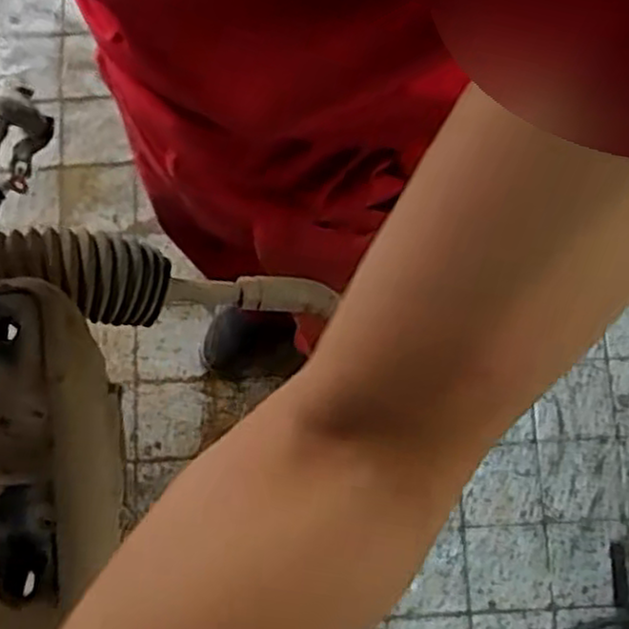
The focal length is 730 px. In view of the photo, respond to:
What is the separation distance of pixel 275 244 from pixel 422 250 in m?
0.419

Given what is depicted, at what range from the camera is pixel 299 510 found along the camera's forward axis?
252mm

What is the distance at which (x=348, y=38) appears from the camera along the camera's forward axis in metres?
0.283

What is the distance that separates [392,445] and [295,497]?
41 mm

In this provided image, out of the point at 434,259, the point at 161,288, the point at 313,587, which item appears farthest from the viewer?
the point at 161,288

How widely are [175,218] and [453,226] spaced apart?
798 mm

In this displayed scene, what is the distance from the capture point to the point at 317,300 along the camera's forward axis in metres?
0.538

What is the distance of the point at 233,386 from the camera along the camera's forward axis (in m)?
1.458

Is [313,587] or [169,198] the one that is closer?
[313,587]

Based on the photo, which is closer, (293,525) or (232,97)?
(293,525)

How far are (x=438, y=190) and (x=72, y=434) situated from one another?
0.798 ft

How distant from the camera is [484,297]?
0.669 feet

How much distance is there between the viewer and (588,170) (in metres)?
0.185

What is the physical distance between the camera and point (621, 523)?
139.9 centimetres

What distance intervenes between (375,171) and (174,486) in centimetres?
26.6

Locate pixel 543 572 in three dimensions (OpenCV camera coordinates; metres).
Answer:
(0.448, 0.506, 1.388)

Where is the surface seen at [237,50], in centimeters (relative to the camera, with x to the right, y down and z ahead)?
(-3.6, -12.1, 34.7)

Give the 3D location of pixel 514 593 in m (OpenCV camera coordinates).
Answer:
(0.389, 0.546, 1.383)

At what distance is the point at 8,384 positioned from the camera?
36.5 cm

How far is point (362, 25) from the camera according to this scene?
0.895 feet

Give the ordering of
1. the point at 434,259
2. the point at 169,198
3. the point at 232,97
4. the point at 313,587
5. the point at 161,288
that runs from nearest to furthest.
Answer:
the point at 434,259 < the point at 313,587 < the point at 232,97 < the point at 161,288 < the point at 169,198

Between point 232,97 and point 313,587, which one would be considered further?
point 232,97

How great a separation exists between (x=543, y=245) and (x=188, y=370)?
4.377 feet
